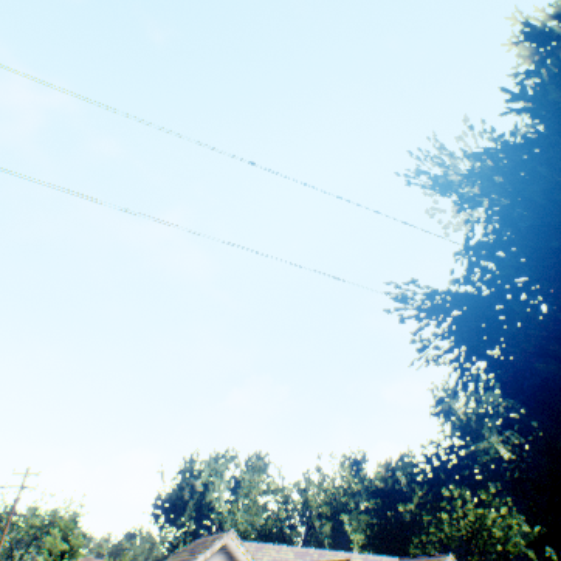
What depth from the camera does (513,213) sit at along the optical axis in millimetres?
9684

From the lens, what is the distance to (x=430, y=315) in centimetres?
983

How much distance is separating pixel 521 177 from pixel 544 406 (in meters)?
4.89

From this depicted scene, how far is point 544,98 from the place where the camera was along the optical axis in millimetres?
4695

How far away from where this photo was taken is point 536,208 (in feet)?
13.6

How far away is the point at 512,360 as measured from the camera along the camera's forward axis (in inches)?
372

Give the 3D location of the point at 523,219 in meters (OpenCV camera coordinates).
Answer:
(2.14, -0.56, 4.23)

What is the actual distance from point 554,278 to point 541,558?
4932 millimetres

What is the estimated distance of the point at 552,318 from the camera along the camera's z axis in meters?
4.83

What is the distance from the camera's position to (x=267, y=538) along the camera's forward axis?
82187 millimetres

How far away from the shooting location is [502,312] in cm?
806

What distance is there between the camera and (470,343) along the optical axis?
31.3ft

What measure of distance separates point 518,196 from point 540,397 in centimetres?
658

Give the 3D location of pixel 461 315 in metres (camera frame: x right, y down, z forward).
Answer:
(3.31, 0.57, 9.11)

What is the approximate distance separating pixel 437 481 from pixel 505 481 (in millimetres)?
72137

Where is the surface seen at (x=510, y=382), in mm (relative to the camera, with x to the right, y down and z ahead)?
(4560, 1920, 9978)

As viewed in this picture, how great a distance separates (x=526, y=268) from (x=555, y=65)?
2.19 m

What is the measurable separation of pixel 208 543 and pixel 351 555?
12.4m
